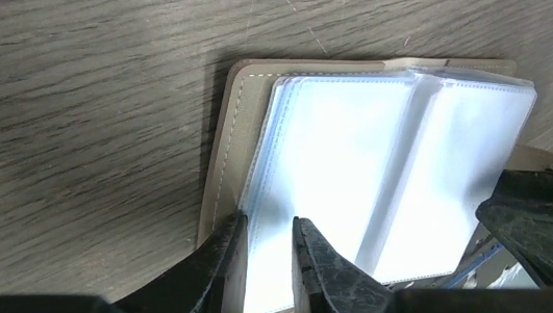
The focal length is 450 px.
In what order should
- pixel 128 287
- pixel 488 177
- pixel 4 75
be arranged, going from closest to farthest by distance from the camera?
pixel 4 75
pixel 128 287
pixel 488 177

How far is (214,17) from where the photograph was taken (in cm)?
11.4

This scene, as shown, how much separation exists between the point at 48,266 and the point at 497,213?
0.555ft

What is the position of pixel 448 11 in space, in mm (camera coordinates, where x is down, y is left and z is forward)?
(-54, -65, 171)

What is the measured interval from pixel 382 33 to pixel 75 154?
0.10 meters

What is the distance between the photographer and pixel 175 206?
0.13 metres

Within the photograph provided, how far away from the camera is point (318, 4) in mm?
132

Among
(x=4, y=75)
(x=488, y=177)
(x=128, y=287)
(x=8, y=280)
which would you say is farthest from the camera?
(x=488, y=177)

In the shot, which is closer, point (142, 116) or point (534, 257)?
point (142, 116)

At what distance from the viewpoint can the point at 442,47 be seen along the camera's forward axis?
0.18 m

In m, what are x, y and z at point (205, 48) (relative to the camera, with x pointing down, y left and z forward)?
(-0.028, 0.018, 0.117)

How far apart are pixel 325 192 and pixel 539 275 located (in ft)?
0.35

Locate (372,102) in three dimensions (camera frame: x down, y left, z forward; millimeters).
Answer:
(-18, -32, 153)

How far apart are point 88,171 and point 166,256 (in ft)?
0.14

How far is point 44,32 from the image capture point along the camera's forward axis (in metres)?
0.09

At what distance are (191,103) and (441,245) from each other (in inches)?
5.76

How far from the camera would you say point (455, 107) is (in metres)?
0.17

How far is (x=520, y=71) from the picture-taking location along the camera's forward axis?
227 mm

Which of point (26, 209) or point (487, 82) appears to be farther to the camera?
point (487, 82)

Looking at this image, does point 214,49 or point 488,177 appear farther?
point 488,177

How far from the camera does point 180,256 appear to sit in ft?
0.47

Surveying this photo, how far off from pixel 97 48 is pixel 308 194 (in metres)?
0.09

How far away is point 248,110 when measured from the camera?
0.13 m
